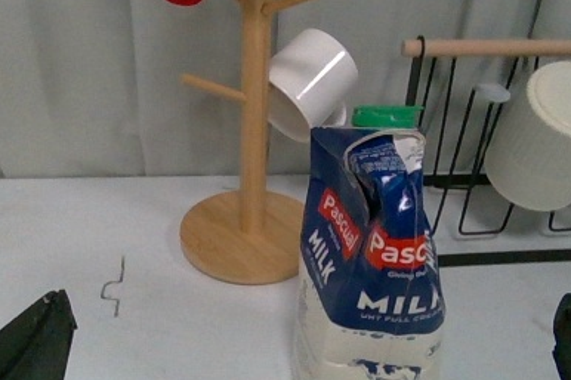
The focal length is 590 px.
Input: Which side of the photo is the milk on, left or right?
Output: right
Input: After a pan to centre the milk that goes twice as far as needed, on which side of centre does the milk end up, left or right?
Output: left
